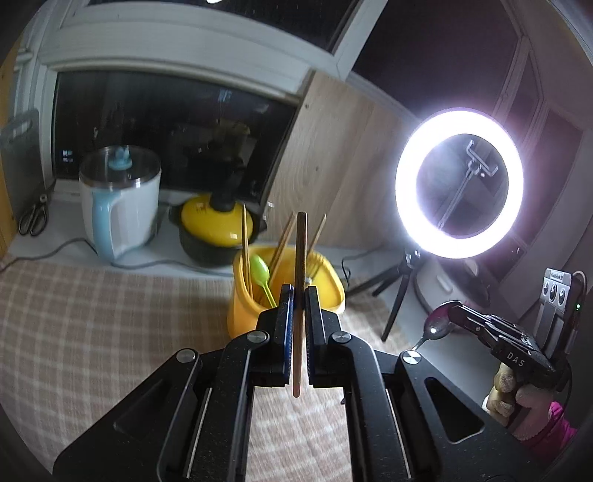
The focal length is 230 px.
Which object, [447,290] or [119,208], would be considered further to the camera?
[447,290]

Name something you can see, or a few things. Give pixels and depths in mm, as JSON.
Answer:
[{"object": "brown chopstick", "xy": [301, 252], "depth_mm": 131}, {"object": "yellow pot", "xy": [219, 226], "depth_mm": 378}, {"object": "yellow tub", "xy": [245, 312], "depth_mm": 244}, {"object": "green spoon", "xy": [259, 269], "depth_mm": 292}]

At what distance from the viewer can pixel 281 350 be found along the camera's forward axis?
0.231 ft

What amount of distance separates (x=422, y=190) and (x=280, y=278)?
269mm

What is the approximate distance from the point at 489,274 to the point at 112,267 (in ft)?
3.293

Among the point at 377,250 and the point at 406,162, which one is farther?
the point at 377,250

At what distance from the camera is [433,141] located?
0.279 meters

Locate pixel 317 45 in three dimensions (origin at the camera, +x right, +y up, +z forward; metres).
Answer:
(0.042, 0.402, 0.362)

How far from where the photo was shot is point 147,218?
348 millimetres

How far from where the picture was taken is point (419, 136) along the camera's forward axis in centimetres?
28.3

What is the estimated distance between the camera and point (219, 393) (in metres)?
0.049

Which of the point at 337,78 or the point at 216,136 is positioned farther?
the point at 216,136

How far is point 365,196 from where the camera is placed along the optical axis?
601 mm

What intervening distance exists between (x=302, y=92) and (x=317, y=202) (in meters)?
0.263

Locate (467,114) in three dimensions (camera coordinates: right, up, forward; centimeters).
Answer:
(25.8, 18.3, 23.7)

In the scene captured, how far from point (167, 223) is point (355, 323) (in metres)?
0.466

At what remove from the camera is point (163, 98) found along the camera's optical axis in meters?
0.362

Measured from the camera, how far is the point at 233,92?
0.413 metres
